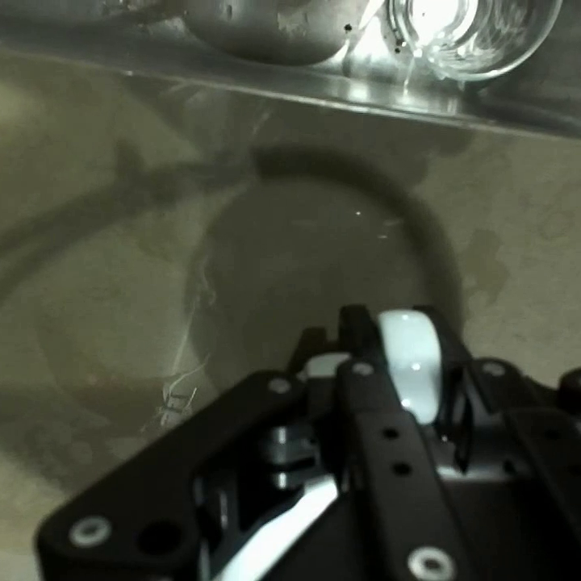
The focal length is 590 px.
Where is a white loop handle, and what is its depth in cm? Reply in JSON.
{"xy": [412, 368], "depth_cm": 13.9}
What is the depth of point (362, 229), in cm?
19.1
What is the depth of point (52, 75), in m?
0.17
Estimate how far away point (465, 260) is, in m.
0.20
